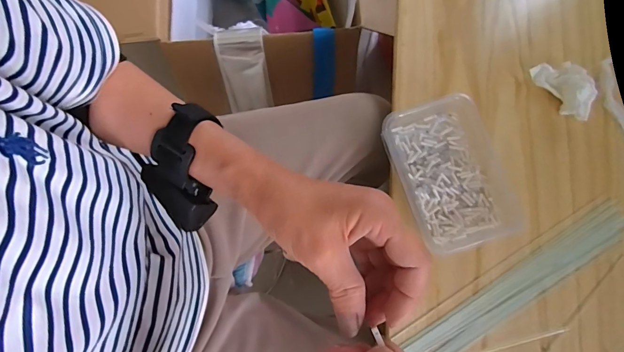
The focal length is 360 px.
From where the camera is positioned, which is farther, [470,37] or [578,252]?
[470,37]

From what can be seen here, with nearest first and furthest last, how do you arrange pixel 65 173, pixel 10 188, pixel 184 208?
pixel 10 188 → pixel 65 173 → pixel 184 208

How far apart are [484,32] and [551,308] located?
1.237ft

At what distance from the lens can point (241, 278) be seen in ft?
1.703

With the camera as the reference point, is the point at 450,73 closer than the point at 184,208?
No

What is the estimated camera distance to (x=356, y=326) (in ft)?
0.761

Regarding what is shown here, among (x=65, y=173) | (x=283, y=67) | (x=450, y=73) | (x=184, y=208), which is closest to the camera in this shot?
(x=65, y=173)

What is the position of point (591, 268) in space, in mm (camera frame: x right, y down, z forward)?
(348, 114, 443)

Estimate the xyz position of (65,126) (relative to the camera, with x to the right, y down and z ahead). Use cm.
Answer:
(-16.5, -3.3, 23.9)

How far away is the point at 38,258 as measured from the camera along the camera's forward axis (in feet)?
0.637

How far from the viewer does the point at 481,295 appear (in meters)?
0.436

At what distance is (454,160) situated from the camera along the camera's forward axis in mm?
451

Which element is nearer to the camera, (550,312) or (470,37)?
(550,312)

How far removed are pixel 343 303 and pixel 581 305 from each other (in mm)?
377

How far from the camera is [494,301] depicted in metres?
0.433

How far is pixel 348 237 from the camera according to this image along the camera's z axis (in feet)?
0.753

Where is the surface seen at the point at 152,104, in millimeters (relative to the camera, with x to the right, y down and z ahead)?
(-124, -55, 276)

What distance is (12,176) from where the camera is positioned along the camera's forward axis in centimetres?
17.9

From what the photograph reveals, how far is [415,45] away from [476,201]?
0.232 m

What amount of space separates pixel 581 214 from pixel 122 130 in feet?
1.726

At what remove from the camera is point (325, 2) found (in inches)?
35.01

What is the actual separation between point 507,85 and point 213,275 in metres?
0.460

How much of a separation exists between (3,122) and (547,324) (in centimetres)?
54.9
